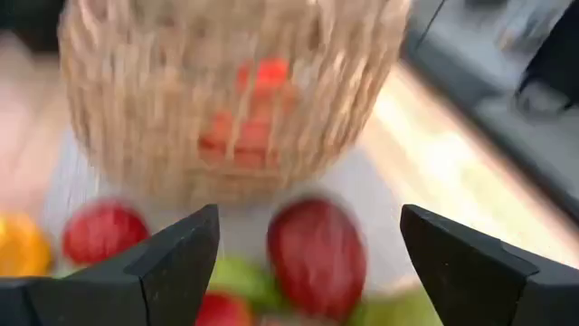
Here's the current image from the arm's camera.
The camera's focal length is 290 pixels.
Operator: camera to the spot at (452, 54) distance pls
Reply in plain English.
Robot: It's 94.7 inches away.
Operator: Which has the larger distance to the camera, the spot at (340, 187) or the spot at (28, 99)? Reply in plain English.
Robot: The spot at (28, 99), it's more distant.
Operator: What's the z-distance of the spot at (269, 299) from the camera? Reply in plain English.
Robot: 7.9 inches.
